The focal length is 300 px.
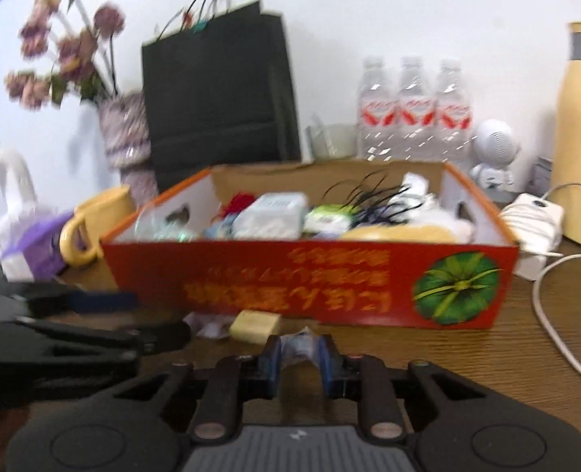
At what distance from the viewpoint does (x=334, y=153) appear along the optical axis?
492 millimetres

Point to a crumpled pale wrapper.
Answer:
(297, 346)

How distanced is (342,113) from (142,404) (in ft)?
1.720

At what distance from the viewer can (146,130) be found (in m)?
0.518

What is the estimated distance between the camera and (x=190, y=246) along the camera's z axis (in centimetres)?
20.2

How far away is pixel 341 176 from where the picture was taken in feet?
1.248

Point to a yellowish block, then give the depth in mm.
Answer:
(255, 326), 201 mm

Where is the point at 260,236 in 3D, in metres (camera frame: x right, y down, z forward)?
(-0.030, 0.000, 0.302)

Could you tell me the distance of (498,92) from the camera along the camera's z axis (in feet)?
1.267

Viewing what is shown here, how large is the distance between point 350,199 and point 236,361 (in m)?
0.328

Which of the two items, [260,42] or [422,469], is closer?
[422,469]

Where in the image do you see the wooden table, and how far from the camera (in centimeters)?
[481, 368], 15.0 centimeters

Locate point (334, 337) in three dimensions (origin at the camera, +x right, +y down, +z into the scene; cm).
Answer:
(3.1, 6.9, 19.8)

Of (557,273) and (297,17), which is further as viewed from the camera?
(297,17)

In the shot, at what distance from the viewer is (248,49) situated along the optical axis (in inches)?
15.01

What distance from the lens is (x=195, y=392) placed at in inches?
3.09

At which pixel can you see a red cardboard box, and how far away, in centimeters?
(259, 279), 20.2 centimeters

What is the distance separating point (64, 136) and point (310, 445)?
3.335 feet

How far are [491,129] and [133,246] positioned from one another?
49.6cm

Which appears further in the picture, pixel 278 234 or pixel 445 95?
pixel 445 95

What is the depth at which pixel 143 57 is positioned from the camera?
0.428 metres
